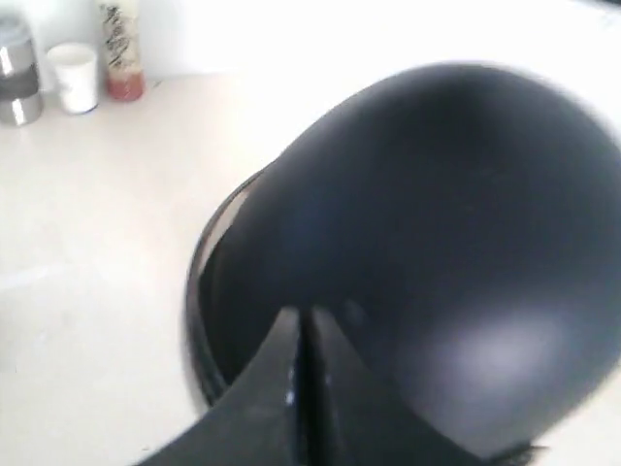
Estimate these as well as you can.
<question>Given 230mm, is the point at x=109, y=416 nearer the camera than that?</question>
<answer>No</answer>
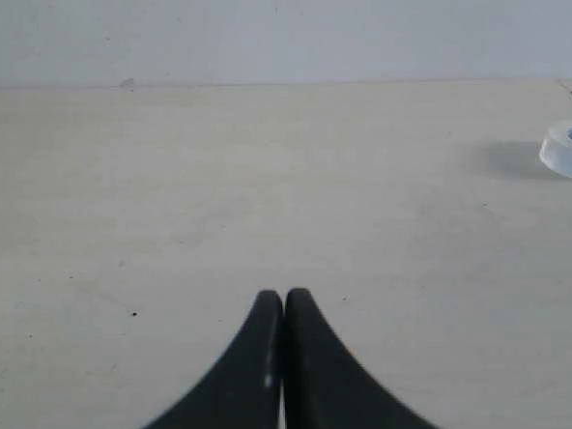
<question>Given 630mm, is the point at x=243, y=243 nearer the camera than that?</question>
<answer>Yes</answer>
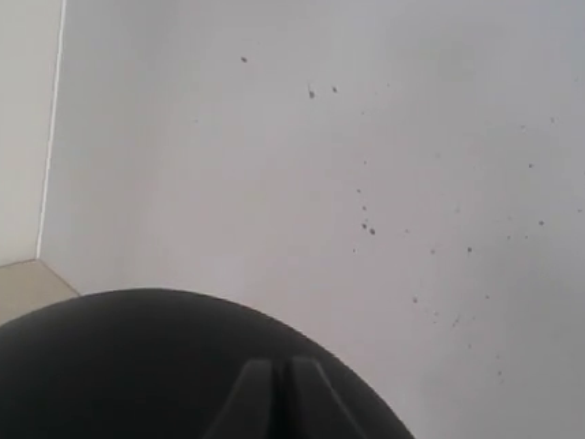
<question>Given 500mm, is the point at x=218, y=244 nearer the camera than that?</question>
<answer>No</answer>
